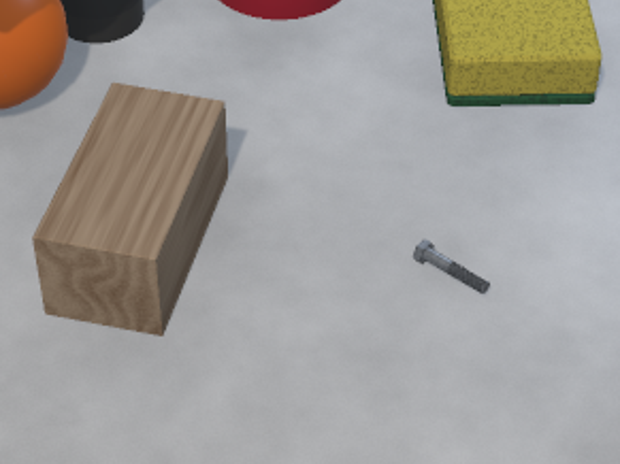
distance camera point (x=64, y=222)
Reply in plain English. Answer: The depth is 65.6 cm.
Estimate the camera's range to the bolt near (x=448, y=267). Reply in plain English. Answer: The camera is 69.4 cm from the bolt near (x=448, y=267).
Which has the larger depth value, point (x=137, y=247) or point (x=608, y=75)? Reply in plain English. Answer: Point (x=608, y=75), it's more distant.
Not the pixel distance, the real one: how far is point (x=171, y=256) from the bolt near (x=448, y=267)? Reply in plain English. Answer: I'd say 11.7 cm.
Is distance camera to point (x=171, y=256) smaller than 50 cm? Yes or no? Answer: no
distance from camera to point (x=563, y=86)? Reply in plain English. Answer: 76.6 cm or so.
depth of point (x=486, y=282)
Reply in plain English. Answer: 68.8 cm.
